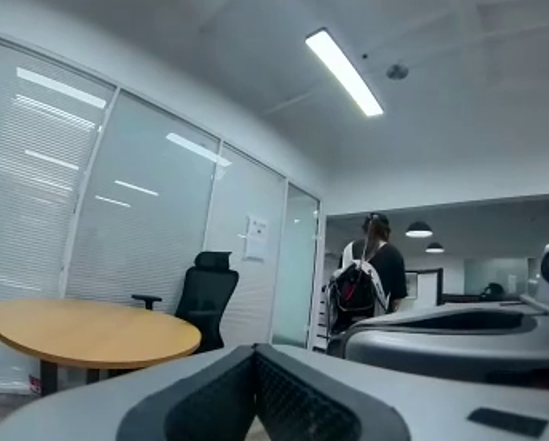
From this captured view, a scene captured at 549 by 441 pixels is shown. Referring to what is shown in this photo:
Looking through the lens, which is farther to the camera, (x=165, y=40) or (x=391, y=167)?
(x=391, y=167)

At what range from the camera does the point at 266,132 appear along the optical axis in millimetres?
2778

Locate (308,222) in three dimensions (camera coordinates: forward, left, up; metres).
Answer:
(3.279, -0.457, -0.022)

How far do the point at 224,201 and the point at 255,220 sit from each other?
1.404 feet

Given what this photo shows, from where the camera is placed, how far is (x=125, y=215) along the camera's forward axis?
1.520m

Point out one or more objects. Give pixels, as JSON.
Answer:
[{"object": "person", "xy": [375, 271]}]

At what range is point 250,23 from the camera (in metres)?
2.072

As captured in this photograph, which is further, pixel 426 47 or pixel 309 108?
pixel 309 108

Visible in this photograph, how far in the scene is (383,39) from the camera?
2155mm

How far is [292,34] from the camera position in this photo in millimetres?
2201

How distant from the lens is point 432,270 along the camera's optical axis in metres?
1.701

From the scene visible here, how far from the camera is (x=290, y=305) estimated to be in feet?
9.382

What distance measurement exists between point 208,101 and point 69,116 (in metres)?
1.286

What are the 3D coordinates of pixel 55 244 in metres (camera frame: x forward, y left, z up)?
(1.146, 1.359, -0.152)

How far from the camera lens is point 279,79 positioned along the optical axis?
2.813 m

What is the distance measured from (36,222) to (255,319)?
6.877ft

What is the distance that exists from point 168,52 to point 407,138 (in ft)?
10.027
